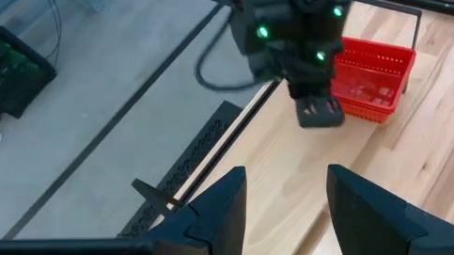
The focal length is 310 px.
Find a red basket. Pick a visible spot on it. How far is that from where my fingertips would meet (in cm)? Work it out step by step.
Where the fingertips would meet: pixel (286, 179), depth ≈ 11.0 cm
Red basket: pixel (368, 76), depth ≈ 53.0 cm
Forward = object depth − fingertip depth = 53.0 − 11.0 = 42.0 cm
Right of the fingertips ≈ 18.4 cm
Down from the fingertips ≈ -10.6 cm
Straight-line distance = √(forward² + right² + down²) = √(42.0² + 18.4² + (-10.6)²) = 47.1 cm
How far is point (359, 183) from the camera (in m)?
0.088
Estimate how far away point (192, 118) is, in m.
1.789
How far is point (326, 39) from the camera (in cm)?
34.5
